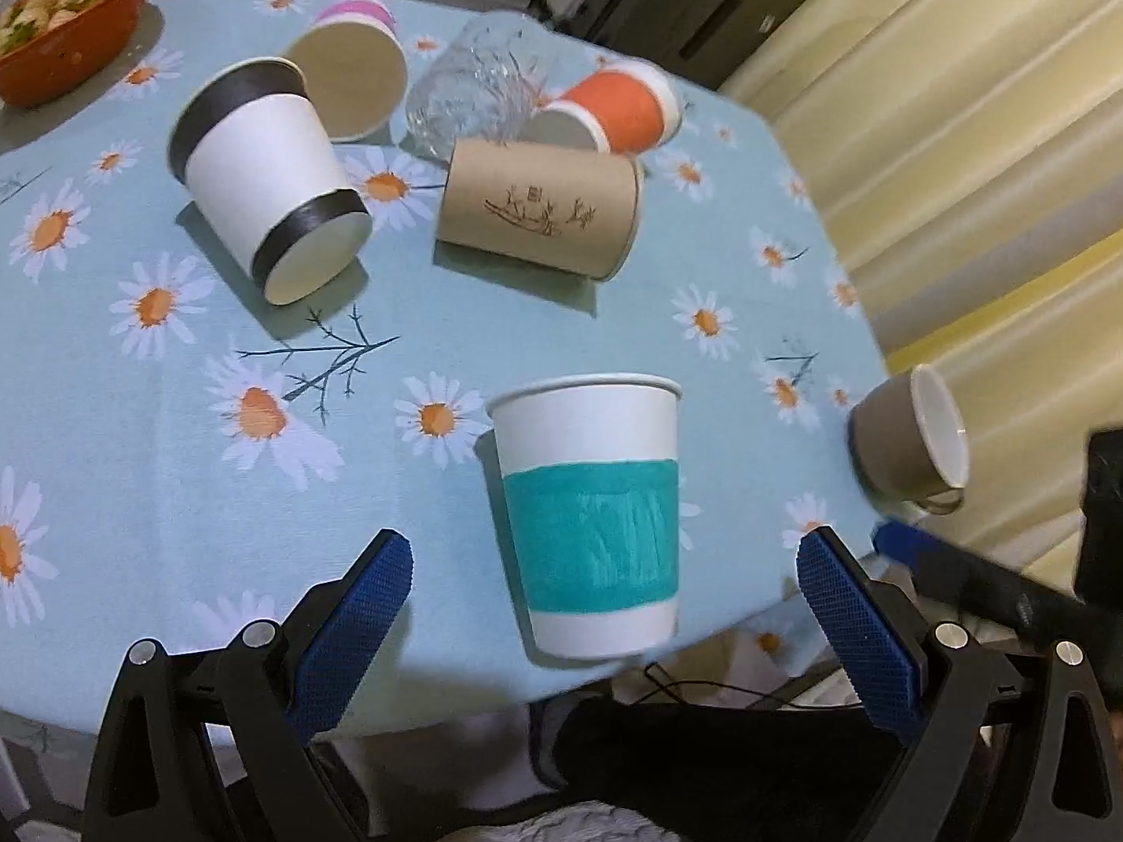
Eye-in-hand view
The teal-banded cup measures 0.057 m across.
Relative to the camera, the teal-banded cup sits at a depth of 0.150 m.
